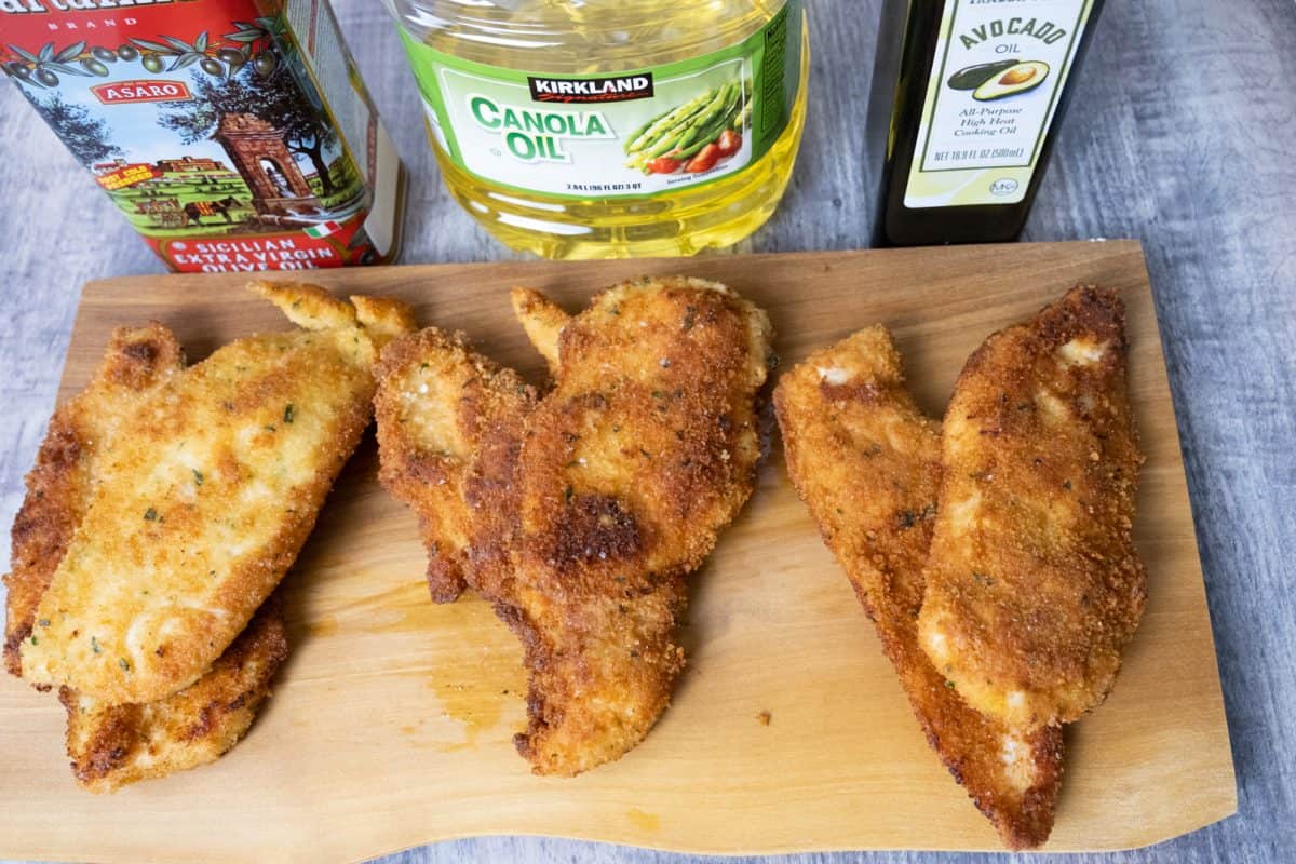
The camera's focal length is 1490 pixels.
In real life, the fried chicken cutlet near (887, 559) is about 7.1 inches long.
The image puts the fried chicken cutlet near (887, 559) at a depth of 19.6 inches.
